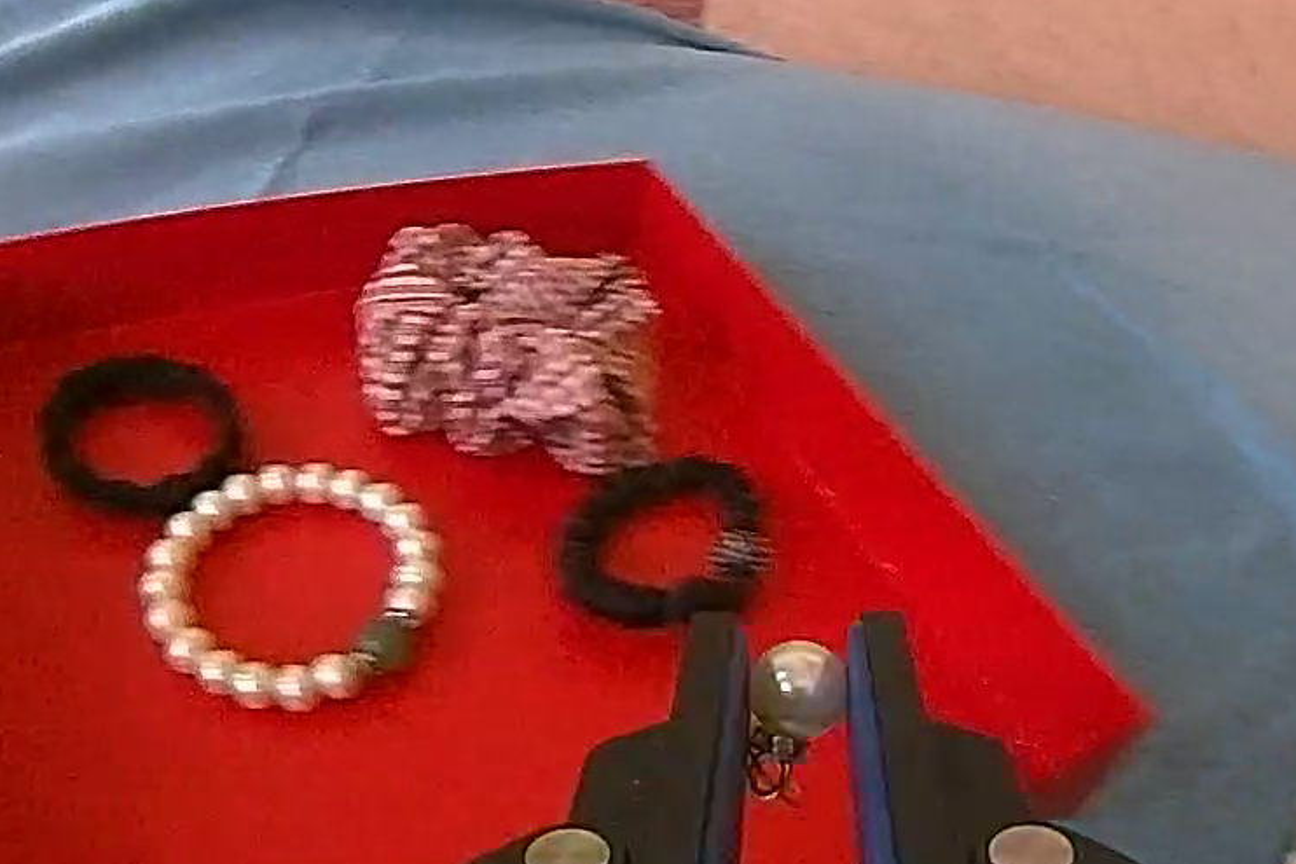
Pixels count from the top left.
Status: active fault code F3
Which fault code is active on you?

F3

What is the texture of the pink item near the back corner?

It is bunched and wrinkled, with a pattern of light and dark lines.

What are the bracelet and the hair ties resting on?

They are resting in a shallow red tray.

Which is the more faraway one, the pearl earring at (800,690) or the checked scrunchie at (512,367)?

checked scrunchie

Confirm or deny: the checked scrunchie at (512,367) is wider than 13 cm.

no

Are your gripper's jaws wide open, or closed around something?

Closed around a pearl-like bead

